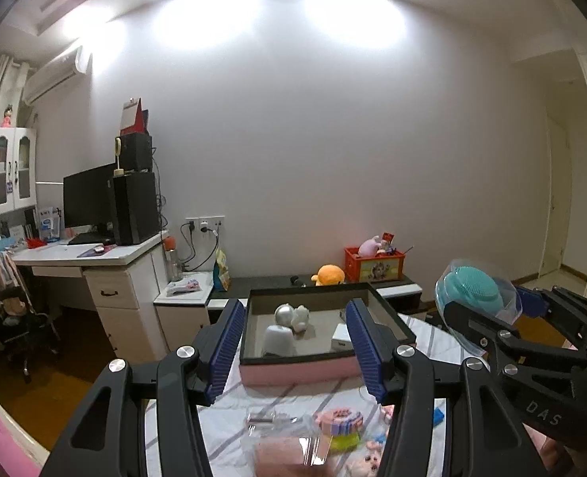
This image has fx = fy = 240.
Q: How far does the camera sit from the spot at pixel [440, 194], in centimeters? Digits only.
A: 149.2
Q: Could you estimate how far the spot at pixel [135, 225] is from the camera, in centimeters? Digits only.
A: 104.5
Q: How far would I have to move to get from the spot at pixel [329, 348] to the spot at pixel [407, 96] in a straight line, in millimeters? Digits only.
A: 1622
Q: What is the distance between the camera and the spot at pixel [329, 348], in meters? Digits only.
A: 0.402
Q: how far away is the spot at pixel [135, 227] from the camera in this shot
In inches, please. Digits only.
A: 41.3
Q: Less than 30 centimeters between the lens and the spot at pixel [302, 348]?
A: No
